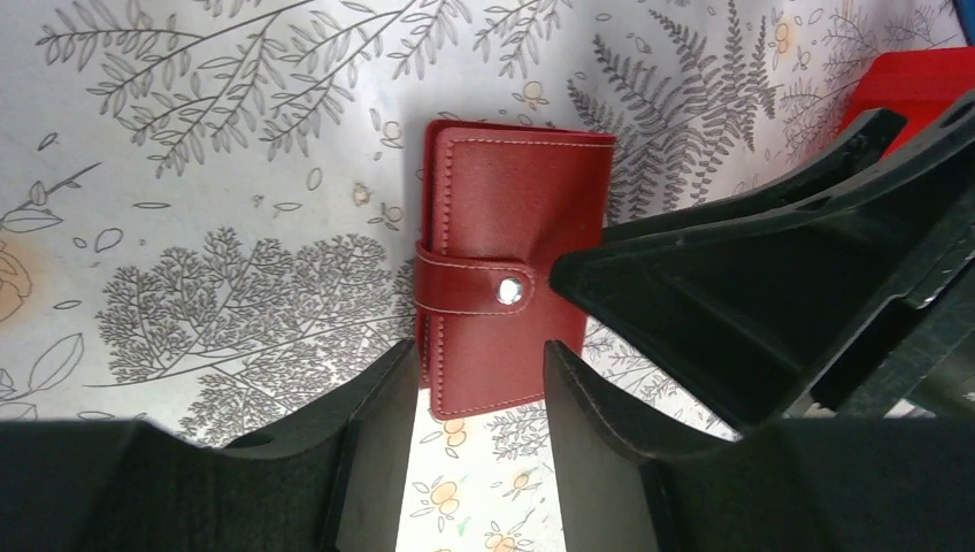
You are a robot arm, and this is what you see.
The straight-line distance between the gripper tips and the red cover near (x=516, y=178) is 56 millimeters.
